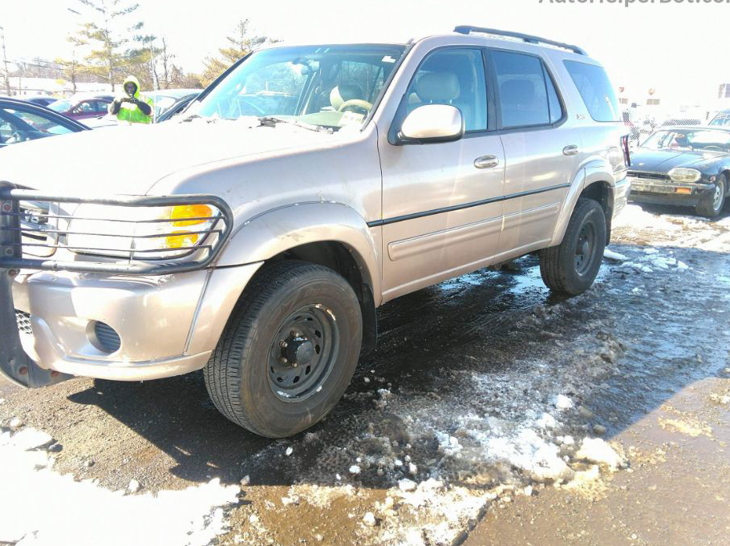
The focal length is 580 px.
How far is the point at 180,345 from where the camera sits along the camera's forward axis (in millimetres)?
2367

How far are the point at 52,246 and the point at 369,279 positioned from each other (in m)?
1.51

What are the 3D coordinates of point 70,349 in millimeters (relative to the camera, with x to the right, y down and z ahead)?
(-1207, 312, 2382)

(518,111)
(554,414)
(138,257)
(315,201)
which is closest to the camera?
(138,257)

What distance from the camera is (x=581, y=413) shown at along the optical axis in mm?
3260

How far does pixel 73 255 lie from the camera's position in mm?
2396

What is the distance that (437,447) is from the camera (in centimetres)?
288

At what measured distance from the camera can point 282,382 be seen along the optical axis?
2.88m

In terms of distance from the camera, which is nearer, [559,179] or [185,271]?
[185,271]

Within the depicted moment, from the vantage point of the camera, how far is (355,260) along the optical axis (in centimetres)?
305

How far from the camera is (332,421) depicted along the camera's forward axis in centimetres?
313

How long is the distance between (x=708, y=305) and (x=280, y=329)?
4.31 meters

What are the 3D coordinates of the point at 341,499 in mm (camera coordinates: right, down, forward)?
(-103, 985, 2549)

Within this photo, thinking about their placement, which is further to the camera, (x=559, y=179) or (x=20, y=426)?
(x=559, y=179)

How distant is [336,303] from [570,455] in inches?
54.4

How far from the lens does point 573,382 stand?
3625 mm

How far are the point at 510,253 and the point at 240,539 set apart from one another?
2.78 meters

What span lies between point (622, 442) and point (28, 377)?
286cm

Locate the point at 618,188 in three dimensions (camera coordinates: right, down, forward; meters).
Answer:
(2.37, -0.79, 5.42)

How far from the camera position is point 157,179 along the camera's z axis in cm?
232

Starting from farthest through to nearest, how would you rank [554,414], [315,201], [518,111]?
1. [518,111]
2. [554,414]
3. [315,201]

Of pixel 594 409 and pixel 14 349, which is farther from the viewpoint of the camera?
pixel 594 409

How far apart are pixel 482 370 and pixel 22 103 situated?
18.2 ft
